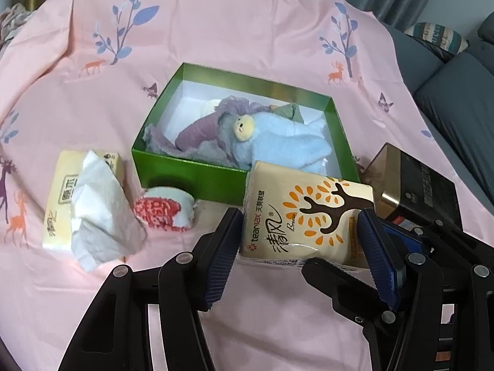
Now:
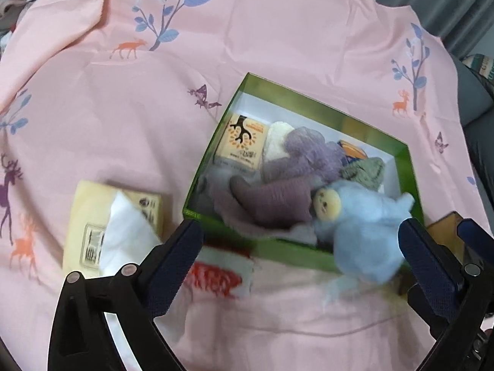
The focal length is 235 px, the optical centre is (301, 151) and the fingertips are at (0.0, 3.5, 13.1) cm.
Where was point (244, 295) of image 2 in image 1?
[186, 225]
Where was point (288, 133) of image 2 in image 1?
[219, 102]
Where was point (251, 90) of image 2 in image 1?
[189, 77]
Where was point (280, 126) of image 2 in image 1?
[215, 101]
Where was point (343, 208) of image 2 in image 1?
[257, 126]
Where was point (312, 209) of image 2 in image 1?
[233, 134]
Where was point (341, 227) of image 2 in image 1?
[256, 142]
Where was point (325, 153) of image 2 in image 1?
[247, 108]
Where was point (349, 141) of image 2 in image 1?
[278, 104]
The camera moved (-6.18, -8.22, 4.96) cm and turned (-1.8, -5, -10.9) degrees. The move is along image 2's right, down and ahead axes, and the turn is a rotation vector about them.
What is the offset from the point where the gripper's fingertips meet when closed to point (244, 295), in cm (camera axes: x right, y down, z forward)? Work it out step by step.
In image 1: (186, 225)
Lens distortion: too large to triangulate
Depth ≈ 17.4 cm
Right of the camera ≈ -5.0 cm
Down from the camera ≈ 12.6 cm
Offset = (right, down, depth) − fingertips = (-5.0, 12.6, 17.4) − (0.0, 3.5, 13.1) = (-5.0, 9.1, 4.3) cm
Would closing now pinch that exact spot? no
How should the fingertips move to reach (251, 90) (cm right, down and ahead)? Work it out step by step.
In image 1: (189, 77)
Lens distortion: too large to triangulate
Depth ≈ 30.0 cm
Right of the camera ≈ -6.6 cm
Down from the camera ≈ -8.1 cm
Offset = (right, down, depth) − fingertips = (-6.6, -8.1, 30.0) − (0.0, 3.5, 13.1) = (-6.6, -11.6, 16.9) cm
Would closing now pinch that exact spot? no
